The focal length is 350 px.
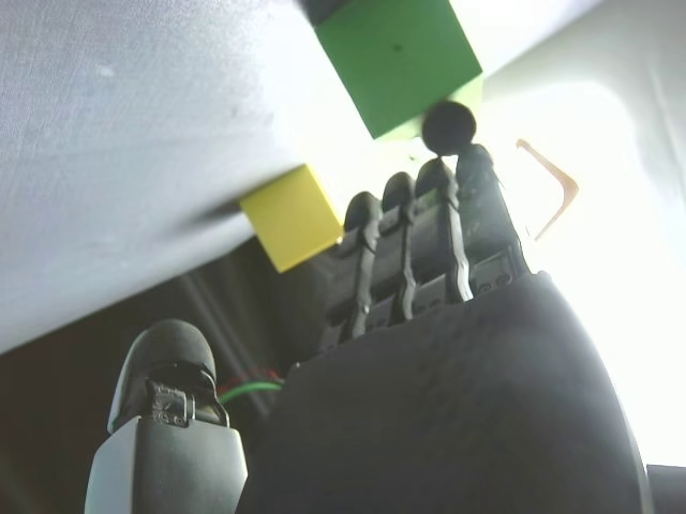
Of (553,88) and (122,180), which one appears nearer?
(122,180)

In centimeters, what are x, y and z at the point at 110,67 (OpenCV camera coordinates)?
(-9.4, -7.6, 12.7)

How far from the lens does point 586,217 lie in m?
0.58

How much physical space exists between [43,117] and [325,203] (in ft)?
1.10

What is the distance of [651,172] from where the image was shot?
1.663 feet

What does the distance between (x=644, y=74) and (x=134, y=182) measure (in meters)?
0.60

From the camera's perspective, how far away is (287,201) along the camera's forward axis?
18.10 inches

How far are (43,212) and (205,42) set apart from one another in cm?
15.7

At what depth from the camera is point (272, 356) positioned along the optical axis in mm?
1021

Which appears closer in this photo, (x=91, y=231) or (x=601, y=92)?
(x=91, y=231)

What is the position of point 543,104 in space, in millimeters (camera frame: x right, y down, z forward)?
(269, -257, 534)

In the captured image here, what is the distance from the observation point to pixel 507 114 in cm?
56.7

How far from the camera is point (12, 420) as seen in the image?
61.6cm

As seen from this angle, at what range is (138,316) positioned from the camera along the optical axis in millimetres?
798

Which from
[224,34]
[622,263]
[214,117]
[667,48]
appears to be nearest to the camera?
[224,34]

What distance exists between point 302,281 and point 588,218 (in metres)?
0.70

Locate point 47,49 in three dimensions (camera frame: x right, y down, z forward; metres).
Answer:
(-0.099, -0.069, 0.105)

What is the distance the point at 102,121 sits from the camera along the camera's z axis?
0.15 m

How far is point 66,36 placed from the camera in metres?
0.10

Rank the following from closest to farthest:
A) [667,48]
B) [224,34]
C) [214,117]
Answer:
[224,34], [214,117], [667,48]

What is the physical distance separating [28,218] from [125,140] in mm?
90

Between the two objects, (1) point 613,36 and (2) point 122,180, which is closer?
(2) point 122,180

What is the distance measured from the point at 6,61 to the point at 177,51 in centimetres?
5.5
